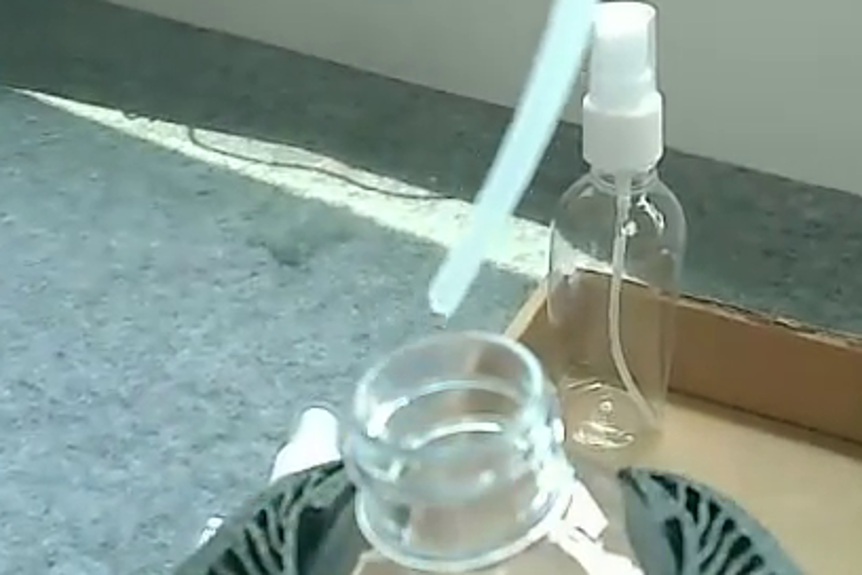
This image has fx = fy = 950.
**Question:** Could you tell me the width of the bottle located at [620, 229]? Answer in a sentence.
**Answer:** The bottle located at [620, 229] has a width of 39 millimeters.

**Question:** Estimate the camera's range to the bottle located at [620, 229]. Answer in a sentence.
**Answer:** The distance from the camera to the bottle located at [620, 229] comes out to 274 millimeters.

